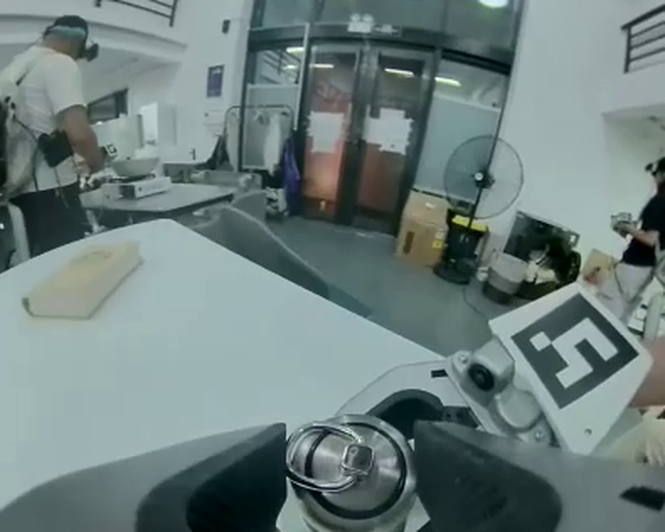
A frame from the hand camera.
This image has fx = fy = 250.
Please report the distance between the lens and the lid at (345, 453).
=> The range from the camera to the lid at (345, 453) is 75 mm.
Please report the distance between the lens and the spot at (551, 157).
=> The range from the camera to the spot at (551, 157) is 2142 mm.
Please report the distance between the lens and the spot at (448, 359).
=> The range from the camera to the spot at (448, 359) is 163 mm.
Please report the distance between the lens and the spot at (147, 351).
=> The range from the camera to the spot at (147, 351) is 274 mm.
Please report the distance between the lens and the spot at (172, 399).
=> The range from the camera to the spot at (172, 399) is 220 mm.
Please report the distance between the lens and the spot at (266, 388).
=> The range from the camera to the spot at (266, 388) is 247 mm.
